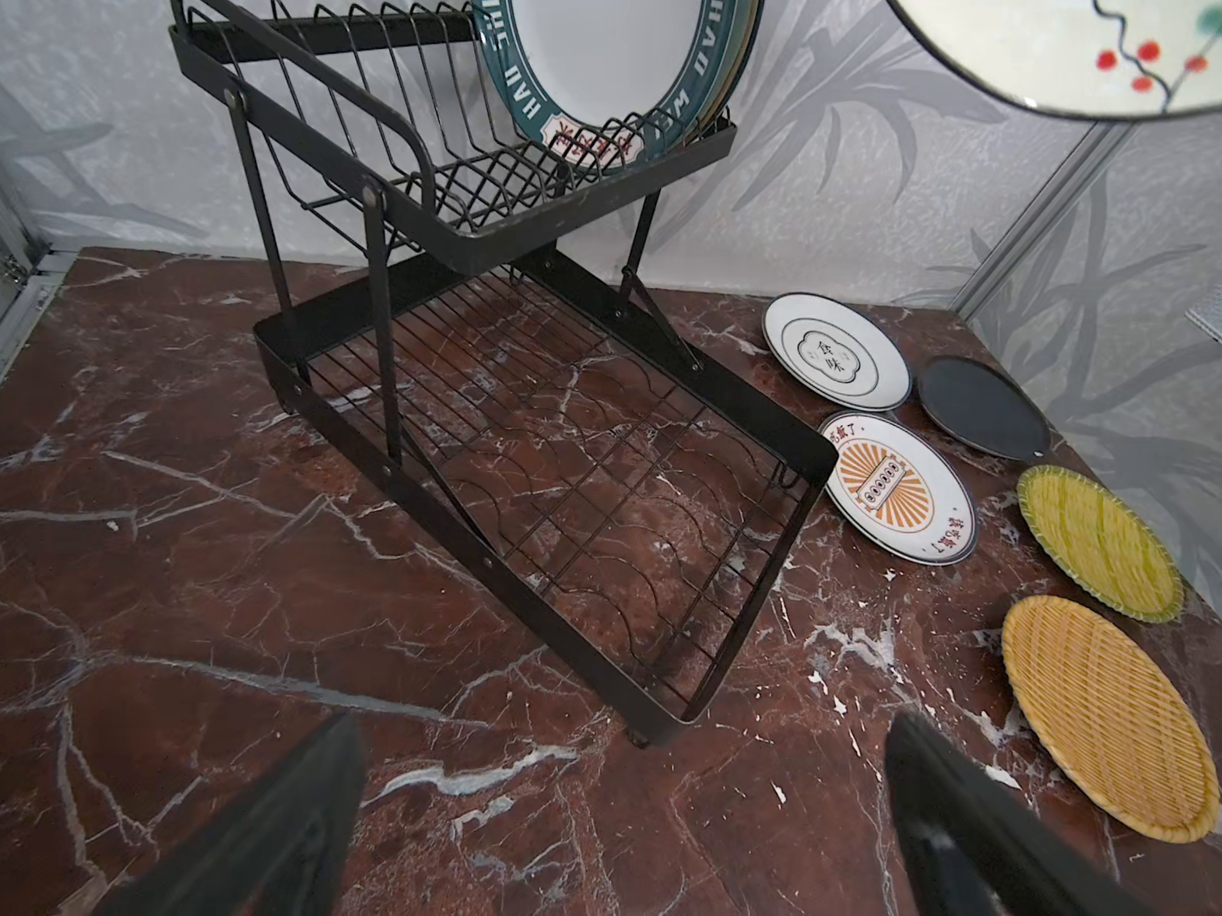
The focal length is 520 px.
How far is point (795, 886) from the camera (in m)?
0.324
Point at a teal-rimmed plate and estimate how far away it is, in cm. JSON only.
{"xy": [609, 64], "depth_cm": 37.5}
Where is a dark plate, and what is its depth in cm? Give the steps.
Location: (979, 408)
Endpoints: (917, 375), (1055, 444)
Apparent size = sqrt((1055 - 917)^2 + (444 - 375)^2) = 154 px
Actual size: about 18.6 cm
Depth = focal length * actual size / apparent size = 520 * 18.6 / 154 = 62.8 cm
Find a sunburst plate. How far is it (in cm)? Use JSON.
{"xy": [894, 489], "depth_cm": 55.2}
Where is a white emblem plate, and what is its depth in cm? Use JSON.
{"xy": [836, 362], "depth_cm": 67.0}
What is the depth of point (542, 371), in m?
0.534
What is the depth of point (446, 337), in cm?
52.9
